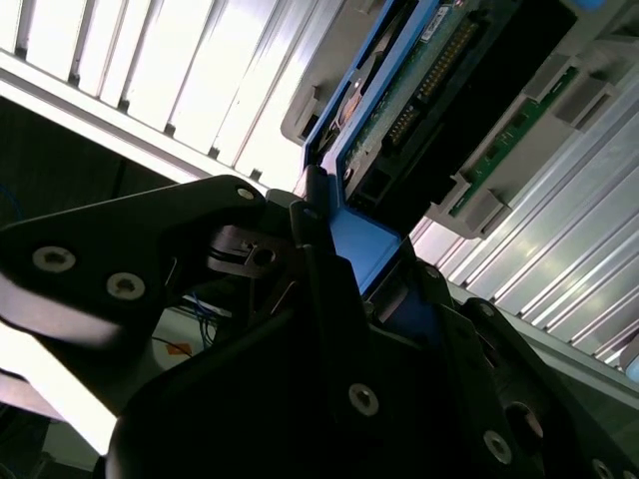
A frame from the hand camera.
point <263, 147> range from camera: 0.34 metres
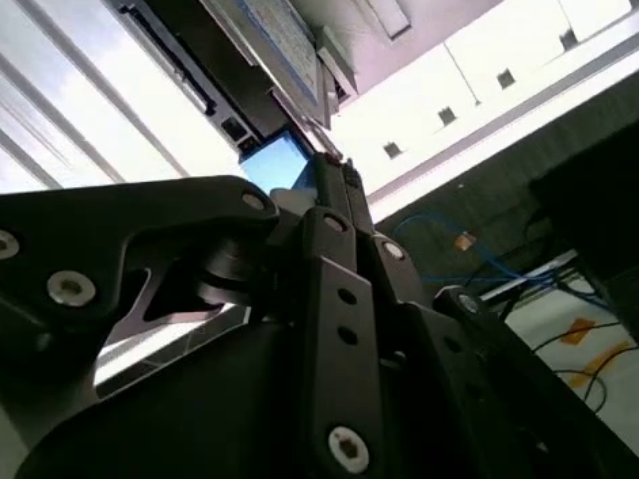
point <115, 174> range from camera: 0.35 metres
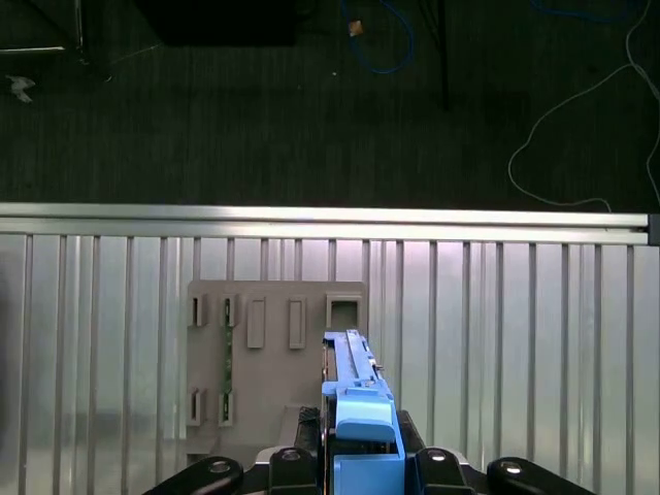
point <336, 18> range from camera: 1.31 metres
